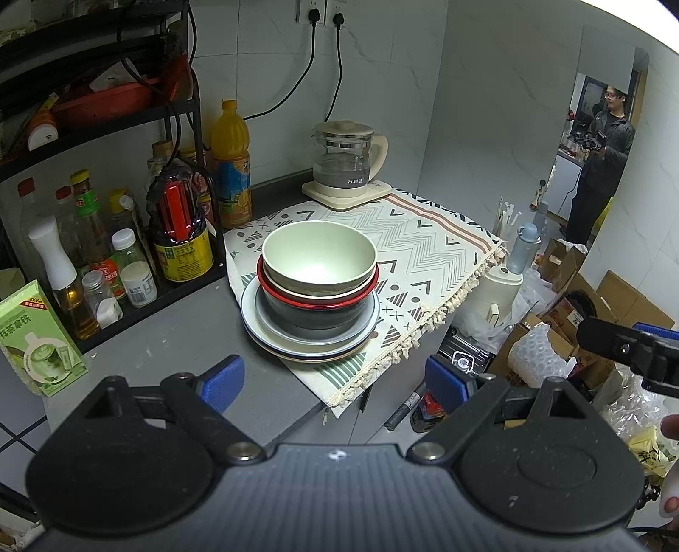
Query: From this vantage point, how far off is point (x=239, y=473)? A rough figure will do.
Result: 5 centimetres
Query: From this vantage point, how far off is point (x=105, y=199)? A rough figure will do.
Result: 40 centimetres
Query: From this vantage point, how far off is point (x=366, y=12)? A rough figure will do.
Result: 68 centimetres
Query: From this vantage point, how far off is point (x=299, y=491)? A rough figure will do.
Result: 5 centimetres
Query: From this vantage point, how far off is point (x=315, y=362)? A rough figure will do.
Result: 40 centimetres
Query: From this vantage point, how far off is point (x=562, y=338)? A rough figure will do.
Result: 96 centimetres
